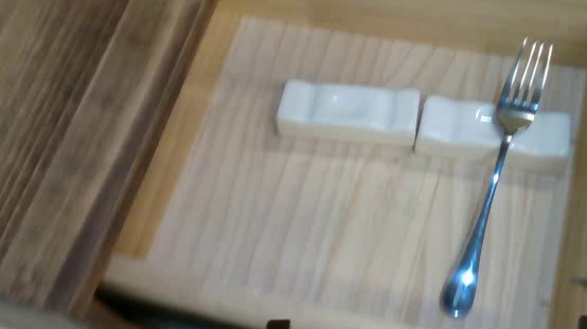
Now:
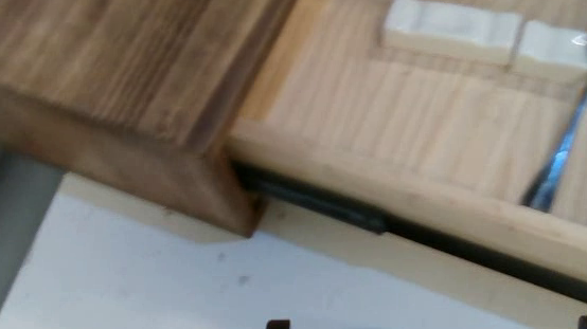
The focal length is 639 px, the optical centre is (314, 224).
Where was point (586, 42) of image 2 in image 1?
[491, 116]
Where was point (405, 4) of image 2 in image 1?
[298, 90]
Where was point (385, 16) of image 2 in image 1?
[278, 104]
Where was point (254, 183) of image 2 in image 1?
[145, 318]
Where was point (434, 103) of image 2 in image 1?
[340, 194]
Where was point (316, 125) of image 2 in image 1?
[215, 231]
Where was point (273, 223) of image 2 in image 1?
out of view
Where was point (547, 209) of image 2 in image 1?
[469, 306]
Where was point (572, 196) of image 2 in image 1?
[494, 287]
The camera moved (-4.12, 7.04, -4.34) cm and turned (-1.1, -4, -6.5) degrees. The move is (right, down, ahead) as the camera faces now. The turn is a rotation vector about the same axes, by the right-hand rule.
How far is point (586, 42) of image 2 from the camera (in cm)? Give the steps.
Match in image 1: (491, 116)
Lens distortion: small
With the camera's turn undone = (491, 116) rotated by (1.1, 4, 6.5) degrees = (553, 125)
Parallax in y = 125 − 42 = 83 px
Pixels from centre = 125 − 224 = -99 px
Depth = (focal length × move down − pixels from centre × move ahead) / parallax = (639 × 7.04 − (-99) × (-4.34)) / 83 = (4498.56 − 429.66) / 83 = 4068.9 / 83 = 49.0 cm
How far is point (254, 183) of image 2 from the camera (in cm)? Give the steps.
Match in image 1: (145, 318)
Lens distortion: small
With the camera's turn undone = (145, 318) rotated by (1.1, 4, 6.5) degrees = (184, 287)
Parallax in y = 287 − 183 = 104 px
Pixels from centre = 287 − 224 = 63 px
Depth = (focal length × move down − pixels from centre × move ahead) / parallax = (639 × 7.04 − 63 × (-4.34)) / 104 = (4498.56 − (-273.42)) / 104 = 4771.98 / 104 = 45.9 cm
